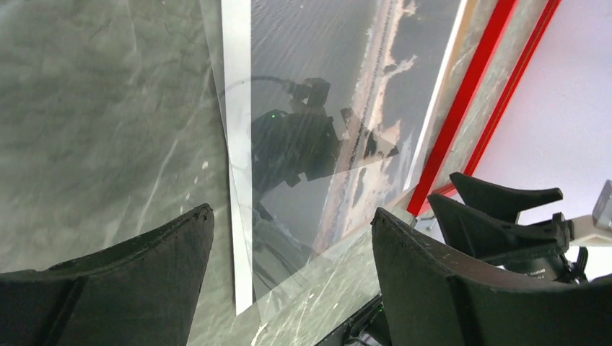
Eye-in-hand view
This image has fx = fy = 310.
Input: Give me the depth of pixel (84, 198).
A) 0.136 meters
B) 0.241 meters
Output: A
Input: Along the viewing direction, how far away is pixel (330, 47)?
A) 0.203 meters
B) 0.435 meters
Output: A
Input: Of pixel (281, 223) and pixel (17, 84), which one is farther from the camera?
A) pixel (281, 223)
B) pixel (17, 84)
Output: A
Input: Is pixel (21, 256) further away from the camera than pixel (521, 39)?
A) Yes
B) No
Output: B
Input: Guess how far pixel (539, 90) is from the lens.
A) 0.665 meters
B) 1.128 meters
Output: A
